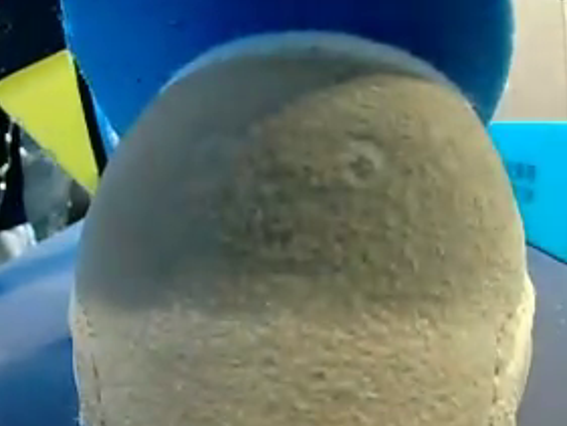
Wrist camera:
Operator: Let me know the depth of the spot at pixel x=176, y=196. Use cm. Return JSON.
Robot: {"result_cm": 5.6}
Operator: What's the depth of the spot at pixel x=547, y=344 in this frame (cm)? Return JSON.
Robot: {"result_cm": 20.6}
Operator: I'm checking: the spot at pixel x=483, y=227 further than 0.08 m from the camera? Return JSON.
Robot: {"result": false}
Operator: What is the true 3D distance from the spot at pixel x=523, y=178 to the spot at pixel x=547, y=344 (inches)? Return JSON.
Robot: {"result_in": 11.4}
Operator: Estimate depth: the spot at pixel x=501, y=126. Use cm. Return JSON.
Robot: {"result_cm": 48.9}
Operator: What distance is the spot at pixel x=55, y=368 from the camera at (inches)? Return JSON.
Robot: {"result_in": 8.2}
